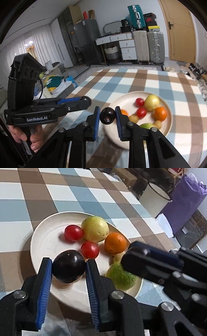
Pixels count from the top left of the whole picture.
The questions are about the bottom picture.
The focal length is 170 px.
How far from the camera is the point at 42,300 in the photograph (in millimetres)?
85

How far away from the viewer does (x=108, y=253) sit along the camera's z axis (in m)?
0.32

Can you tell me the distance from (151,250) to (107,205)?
305 millimetres

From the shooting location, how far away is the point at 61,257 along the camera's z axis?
12.0 cm

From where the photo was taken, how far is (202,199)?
1.19 meters

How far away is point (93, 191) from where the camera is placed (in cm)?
44.7

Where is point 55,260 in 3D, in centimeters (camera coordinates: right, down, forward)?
(-3.5, 0.7, 12.0)

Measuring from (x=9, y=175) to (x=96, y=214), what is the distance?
0.24 m

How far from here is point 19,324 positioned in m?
0.07

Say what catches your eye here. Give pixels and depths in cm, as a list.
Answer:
- dark plum (68,270): 11.7 cm
- green fruit (120,276): 24.1 cm
- plate (44,240): 25.2 cm
- lemon (95,228): 28.0 cm

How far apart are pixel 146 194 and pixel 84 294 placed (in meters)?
1.27

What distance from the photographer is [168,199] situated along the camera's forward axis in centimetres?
124.6

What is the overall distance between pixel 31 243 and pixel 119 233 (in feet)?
0.59

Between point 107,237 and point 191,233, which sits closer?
point 107,237

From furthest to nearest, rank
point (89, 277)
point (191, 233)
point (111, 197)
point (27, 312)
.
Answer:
1. point (191, 233)
2. point (111, 197)
3. point (89, 277)
4. point (27, 312)

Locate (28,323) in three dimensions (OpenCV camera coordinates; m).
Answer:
(-0.033, 0.036, 0.069)

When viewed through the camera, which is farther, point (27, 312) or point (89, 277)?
point (89, 277)

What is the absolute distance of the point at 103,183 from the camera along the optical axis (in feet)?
1.70
